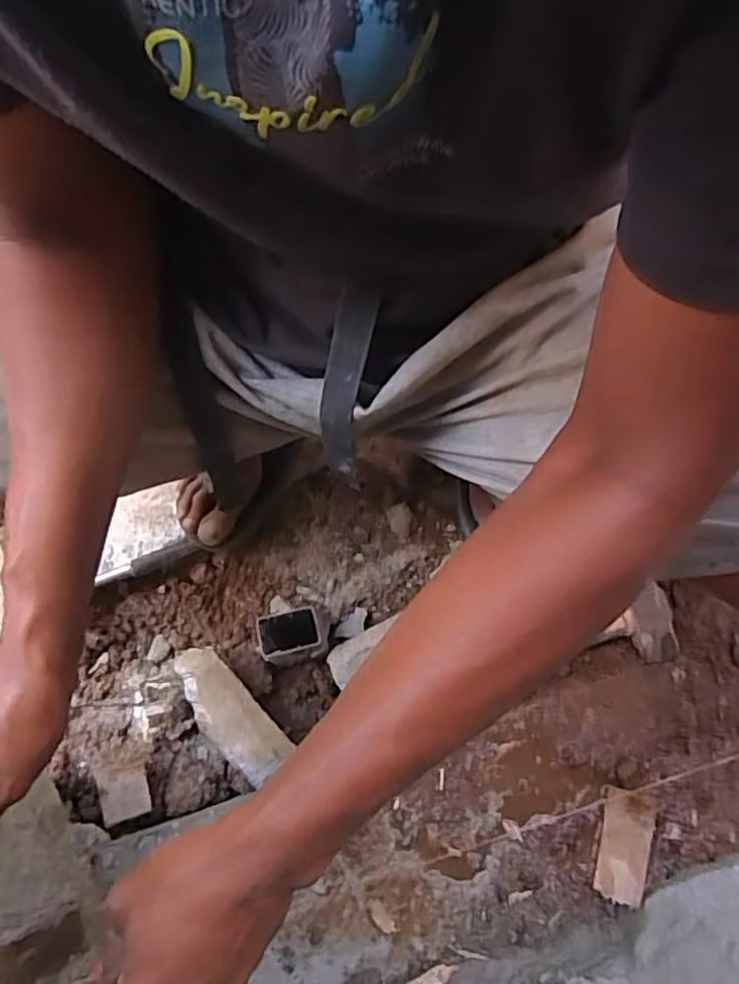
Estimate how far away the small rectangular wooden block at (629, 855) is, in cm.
59.9
